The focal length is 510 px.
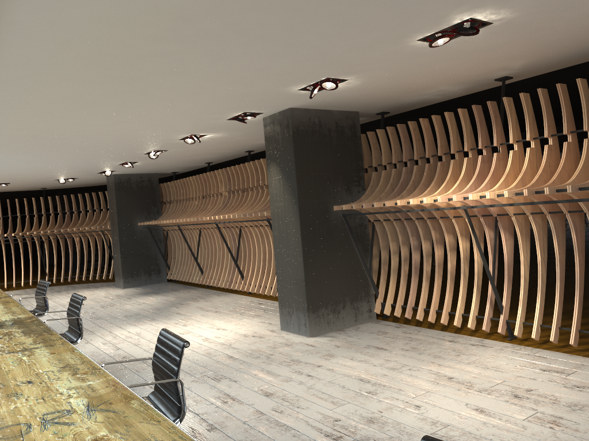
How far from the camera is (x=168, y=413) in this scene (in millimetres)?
2863

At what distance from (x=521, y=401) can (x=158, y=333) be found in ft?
15.9

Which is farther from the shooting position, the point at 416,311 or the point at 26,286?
the point at 26,286

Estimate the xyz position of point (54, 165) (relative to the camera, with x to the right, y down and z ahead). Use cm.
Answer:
(-453, -88, 964)

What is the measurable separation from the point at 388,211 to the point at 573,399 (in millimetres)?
3191

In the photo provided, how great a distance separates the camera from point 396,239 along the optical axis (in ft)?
22.2

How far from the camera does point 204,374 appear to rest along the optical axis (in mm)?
5023

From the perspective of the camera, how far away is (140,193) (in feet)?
41.5

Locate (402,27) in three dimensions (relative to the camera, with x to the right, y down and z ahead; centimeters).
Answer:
(77, -132, 363)

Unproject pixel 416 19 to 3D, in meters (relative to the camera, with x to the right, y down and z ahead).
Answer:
(0.83, -1.32, 3.49)

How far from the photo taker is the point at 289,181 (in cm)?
624

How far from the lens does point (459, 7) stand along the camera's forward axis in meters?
3.34

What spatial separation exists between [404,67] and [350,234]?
2.48m

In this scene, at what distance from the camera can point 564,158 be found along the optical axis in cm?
471

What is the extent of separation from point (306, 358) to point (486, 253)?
31.0 feet

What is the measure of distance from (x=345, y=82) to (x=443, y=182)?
1.78 m

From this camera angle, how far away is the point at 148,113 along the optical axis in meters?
5.78

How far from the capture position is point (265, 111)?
6.21m

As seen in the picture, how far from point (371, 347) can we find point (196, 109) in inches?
129

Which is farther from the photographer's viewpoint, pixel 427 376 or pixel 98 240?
pixel 98 240

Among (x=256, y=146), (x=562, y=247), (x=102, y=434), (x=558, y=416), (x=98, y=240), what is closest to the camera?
(x=102, y=434)

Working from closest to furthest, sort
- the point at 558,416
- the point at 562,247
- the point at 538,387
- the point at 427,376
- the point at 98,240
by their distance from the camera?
the point at 558,416, the point at 538,387, the point at 427,376, the point at 562,247, the point at 98,240

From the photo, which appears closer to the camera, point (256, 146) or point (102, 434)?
point (102, 434)
